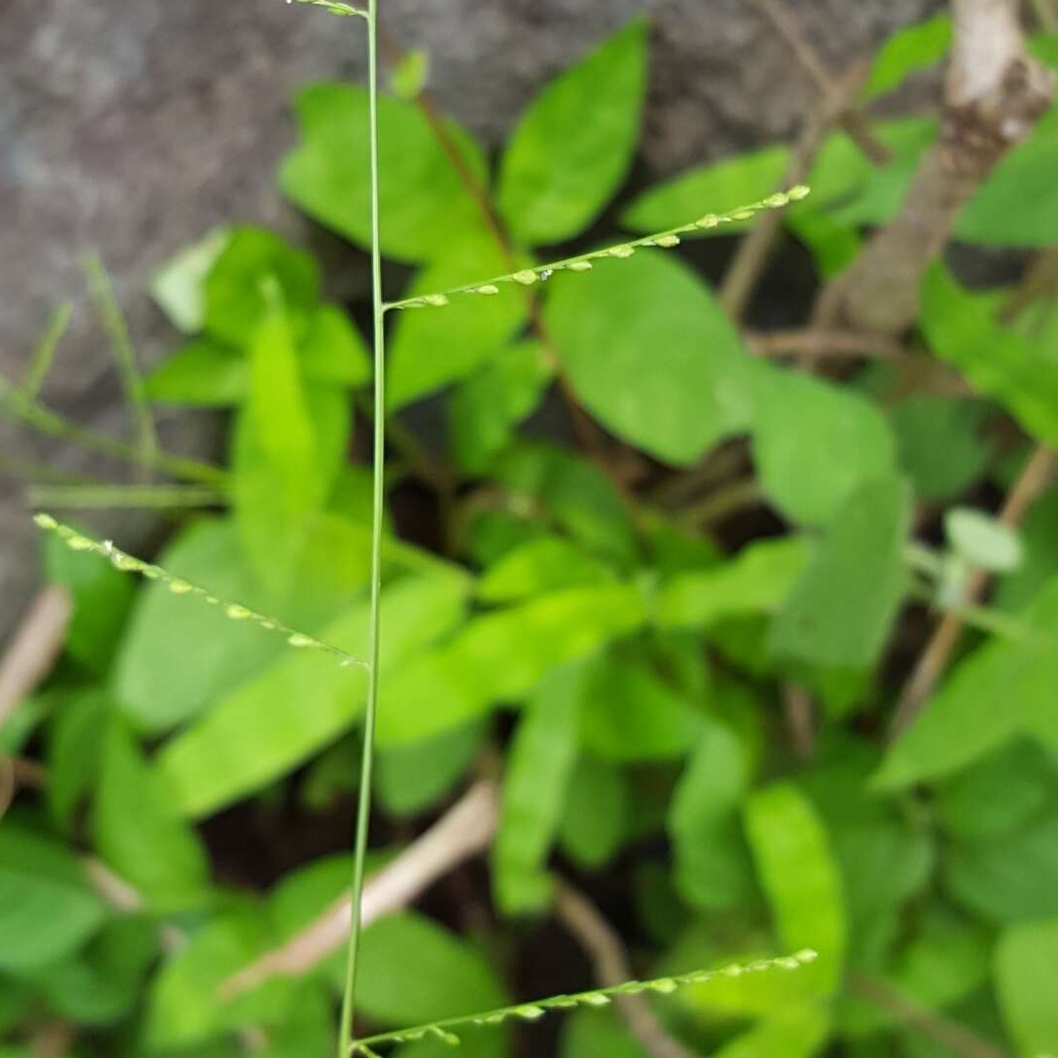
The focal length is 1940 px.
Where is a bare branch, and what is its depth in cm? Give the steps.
Location: (383, 887)
Edges: (224, 1000), (497, 805)
Size in pixels = sqrt((497 - 224)^2 + (1000 - 805)^2) = 335 px
True size ≈ 4.7 cm
Depth = focal length * true size / size in pixels = 1940 * 4.7 / 335 = 27.2 cm
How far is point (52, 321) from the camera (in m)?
0.277
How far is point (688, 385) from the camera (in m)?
0.240
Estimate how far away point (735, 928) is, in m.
0.276
